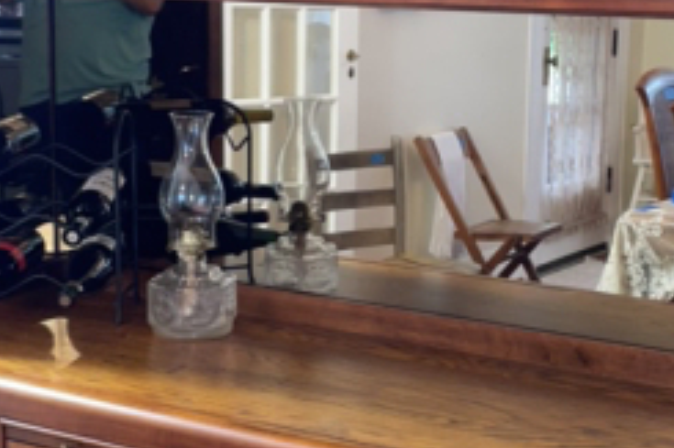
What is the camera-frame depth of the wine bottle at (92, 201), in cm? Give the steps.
Opposite edges: (110, 165), (99, 242)
Real size across the line of sight ~ 12.8 cm
Apparent size = sqrt((110 - 99)**2 + (242 - 165)**2) = 78 px
Focal length ~ 1630 px
Distance from the camera = focal length * real size / apparent size = 1630 * 12.8 / 78 = 267.5 cm
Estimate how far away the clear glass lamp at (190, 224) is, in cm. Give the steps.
Opposite edges: (192, 112), (192, 341)
Real size across the line of sight ~ 36.5 cm
Apparent size = 341 - 112 = 229 px
Distance from the camera = focal length * real size / apparent size = 1630 * 36.5 / 229 = 259.8 cm
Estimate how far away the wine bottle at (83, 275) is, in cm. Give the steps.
Opposite edges: (113, 238), (60, 307)
Real size across the line of sight ~ 14.5 cm
Apparent size = sqrt((113 - 60)**2 + (307 - 238)**2) = 87 px
Distance from the camera = focal length * real size / apparent size = 1630 * 14.5 / 87 = 271.7 cm
